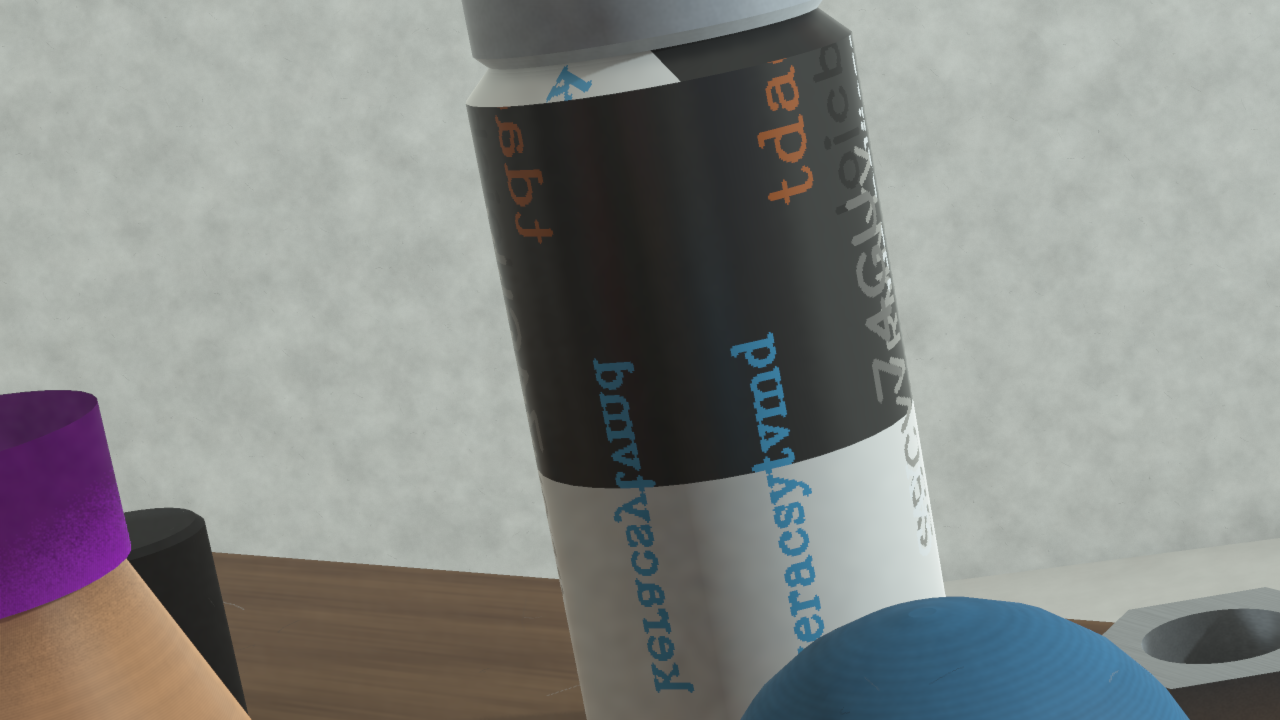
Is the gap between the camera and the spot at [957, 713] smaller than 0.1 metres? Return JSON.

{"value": false}

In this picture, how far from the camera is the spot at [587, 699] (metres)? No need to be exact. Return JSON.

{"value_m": 0.4}

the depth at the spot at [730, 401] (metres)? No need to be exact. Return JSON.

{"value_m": 0.4}

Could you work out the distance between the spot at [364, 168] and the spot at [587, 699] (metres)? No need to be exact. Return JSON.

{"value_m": 3.1}

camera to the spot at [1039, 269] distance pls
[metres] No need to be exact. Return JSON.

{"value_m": 3.4}

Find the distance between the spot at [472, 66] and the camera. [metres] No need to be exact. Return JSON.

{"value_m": 3.4}

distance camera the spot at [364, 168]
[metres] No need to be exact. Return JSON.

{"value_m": 3.5}

